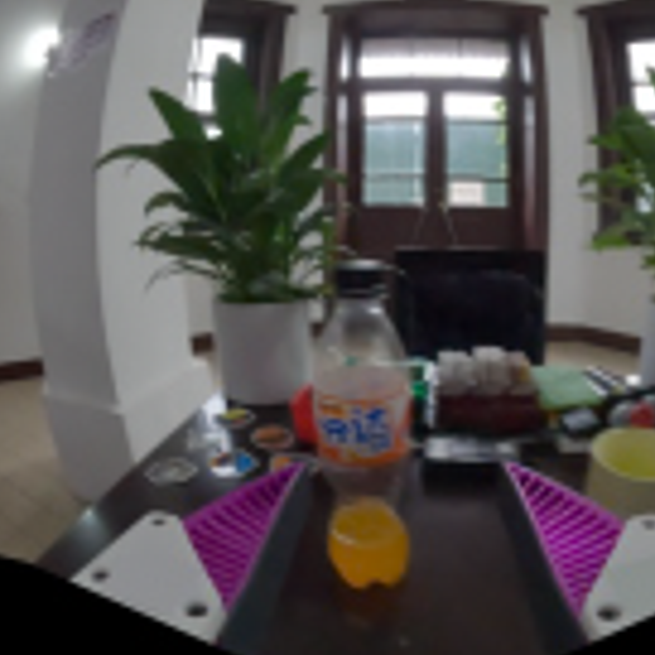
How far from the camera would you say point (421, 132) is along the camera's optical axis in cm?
377.0

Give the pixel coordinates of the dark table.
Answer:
(440, 585)

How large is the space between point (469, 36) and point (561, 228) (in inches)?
88.54

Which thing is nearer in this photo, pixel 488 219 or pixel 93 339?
pixel 93 339

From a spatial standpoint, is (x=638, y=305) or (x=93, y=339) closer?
(x=93, y=339)

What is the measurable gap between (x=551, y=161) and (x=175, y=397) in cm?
357.5

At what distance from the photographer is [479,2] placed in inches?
116.08

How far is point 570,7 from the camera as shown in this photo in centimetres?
274.4

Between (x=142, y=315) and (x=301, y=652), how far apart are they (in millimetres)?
1439

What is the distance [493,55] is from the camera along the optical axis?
3.38 metres

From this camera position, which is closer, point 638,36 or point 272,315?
point 272,315

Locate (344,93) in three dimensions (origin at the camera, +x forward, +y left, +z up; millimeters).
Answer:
(3709, -88, 2292)

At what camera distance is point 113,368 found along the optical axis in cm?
132.8

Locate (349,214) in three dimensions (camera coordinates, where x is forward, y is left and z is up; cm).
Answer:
(409.0, -19.5, 112.2)

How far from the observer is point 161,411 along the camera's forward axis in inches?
61.34

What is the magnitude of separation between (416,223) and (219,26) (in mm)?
2977

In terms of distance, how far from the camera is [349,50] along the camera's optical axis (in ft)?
11.93

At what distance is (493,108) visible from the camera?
11.546 ft
